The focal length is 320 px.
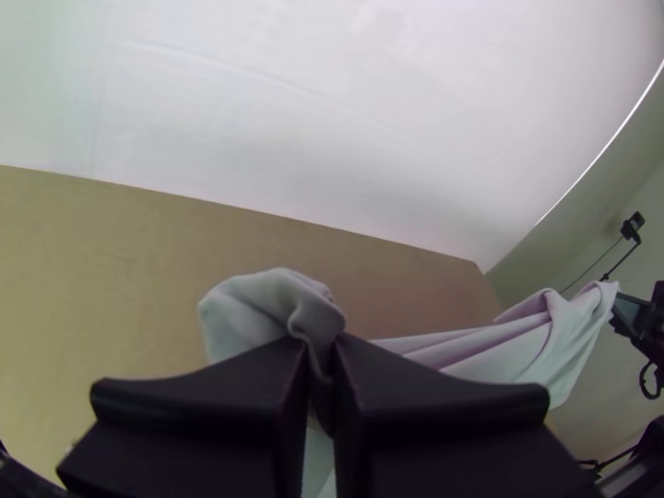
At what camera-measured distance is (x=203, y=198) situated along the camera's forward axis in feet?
1.639

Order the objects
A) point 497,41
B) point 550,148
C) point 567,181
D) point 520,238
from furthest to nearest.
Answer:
point 520,238 → point 567,181 → point 550,148 → point 497,41

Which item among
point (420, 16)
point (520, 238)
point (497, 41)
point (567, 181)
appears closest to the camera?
point (420, 16)

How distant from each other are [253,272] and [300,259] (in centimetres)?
9.4

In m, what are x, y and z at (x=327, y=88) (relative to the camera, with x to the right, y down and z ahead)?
(-0.005, -0.236, 0.425)

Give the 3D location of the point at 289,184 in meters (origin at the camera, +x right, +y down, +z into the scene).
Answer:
(-0.073, -0.111, 0.539)

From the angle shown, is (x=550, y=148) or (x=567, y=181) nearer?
(x=550, y=148)

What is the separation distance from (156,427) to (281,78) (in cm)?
44.6

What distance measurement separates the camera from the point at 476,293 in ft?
2.562

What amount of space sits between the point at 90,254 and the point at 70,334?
112mm

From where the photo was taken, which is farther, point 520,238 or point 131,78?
point 520,238

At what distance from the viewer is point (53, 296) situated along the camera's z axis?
254 mm

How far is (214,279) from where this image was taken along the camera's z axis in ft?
1.324

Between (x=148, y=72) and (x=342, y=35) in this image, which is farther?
(x=342, y=35)

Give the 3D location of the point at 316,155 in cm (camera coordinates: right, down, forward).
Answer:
(-2.4, -15.4, 51.0)

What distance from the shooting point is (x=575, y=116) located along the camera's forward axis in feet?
1.866

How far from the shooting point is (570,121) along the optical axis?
0.579 m

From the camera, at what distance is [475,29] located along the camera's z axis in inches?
15.17

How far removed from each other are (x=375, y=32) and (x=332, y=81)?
0.100m

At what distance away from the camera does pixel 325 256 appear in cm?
55.5

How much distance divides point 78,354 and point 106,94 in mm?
336

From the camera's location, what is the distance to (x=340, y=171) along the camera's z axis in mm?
547
